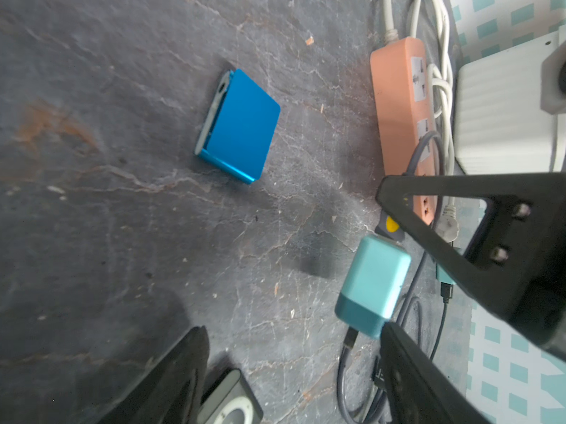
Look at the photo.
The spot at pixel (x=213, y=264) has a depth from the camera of 0.109 m.
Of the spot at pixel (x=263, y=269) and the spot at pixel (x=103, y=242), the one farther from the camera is the spot at pixel (x=263, y=269).
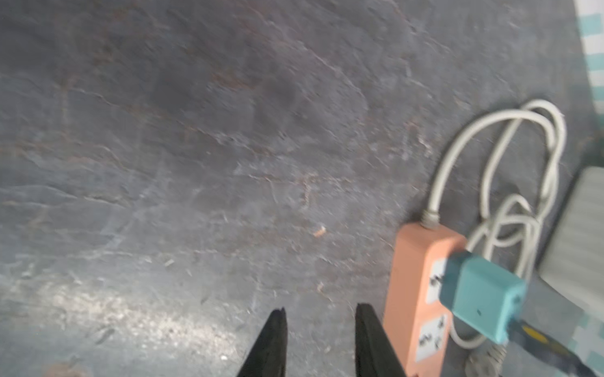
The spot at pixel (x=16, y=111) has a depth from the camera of 0.105 m.
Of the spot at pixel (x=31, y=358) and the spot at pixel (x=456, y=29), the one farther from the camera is the spot at pixel (x=456, y=29).
